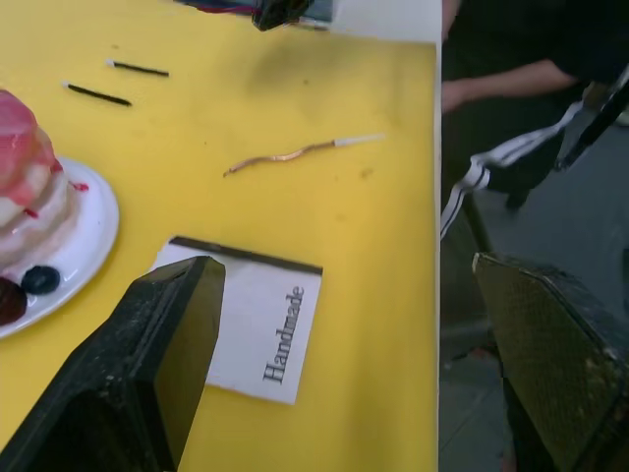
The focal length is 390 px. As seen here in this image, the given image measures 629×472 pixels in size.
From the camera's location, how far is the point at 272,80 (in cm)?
31.7

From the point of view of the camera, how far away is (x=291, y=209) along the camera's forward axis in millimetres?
233

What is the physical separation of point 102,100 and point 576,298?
0.310 metres

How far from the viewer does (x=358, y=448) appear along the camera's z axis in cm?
15.4

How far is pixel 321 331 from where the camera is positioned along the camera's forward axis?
0.611 ft

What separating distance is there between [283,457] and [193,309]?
0.343 feet

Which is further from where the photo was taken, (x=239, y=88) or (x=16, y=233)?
(x=239, y=88)

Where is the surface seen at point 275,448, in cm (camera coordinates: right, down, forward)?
(-1.4, 8.4, 15.1)

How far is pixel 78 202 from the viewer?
8.11 inches

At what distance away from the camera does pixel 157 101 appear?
28.6 centimetres

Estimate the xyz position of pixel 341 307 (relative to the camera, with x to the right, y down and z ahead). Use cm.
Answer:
(1.5, 3.7, 19.6)

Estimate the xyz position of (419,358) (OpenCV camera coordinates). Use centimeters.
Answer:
(5.0, 5.9, 18.3)

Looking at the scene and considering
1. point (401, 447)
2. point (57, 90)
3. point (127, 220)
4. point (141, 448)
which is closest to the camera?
point (141, 448)

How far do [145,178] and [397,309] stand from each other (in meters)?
0.166

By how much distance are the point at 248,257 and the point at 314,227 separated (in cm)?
4.4

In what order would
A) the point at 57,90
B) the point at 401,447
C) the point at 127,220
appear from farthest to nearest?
the point at 57,90 > the point at 127,220 > the point at 401,447

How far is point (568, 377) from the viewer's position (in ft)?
0.216

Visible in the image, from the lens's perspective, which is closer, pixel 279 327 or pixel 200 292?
pixel 200 292

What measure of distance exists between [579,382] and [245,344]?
0.445ft

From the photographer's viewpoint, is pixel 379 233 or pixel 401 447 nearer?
pixel 401 447

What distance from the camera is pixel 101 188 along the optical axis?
0.699ft

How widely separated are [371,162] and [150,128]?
153mm

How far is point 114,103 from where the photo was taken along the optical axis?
0.917 feet
